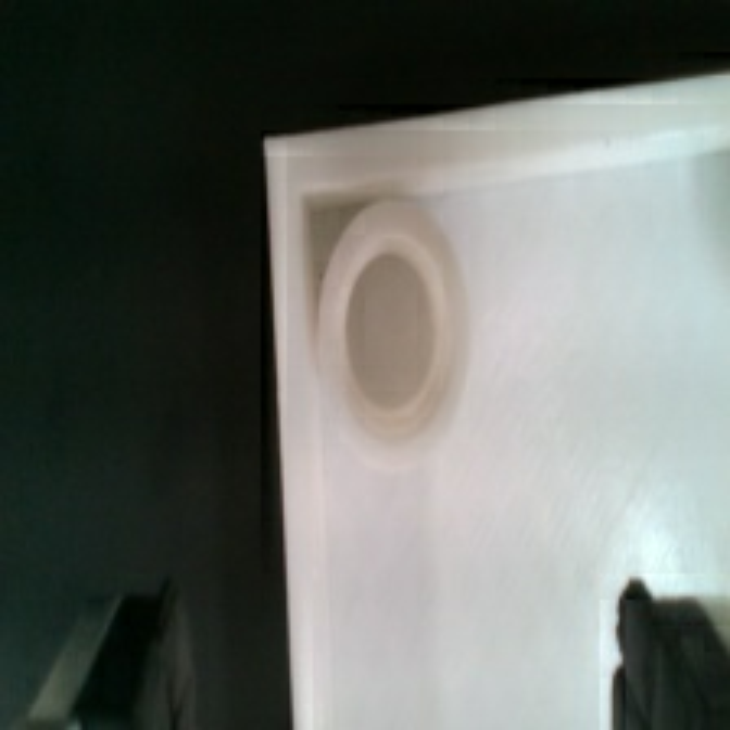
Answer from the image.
How far is the round socket seen at (392,327) to the panel seen at (555,490)? Report lengths in inches.
Roughly 2.0 inches.
3 inches — is the round socket seen at (392,327) closer than that to the camera? (Y/N)
N.
how far away is the spot at pixel (43,382) from the camera in this shot
Report lengths in inches.
Roughly 5.4 inches.
How far is the panel seen at (555,490) from me, looking through this camera? Report lengths in inches.
Roughly 5.5 inches.
How much distance lies between the spot at pixel (242,656) and the spot at pixel (53,99), point to point? Report lengths in inches.
Roughly 3.8 inches.
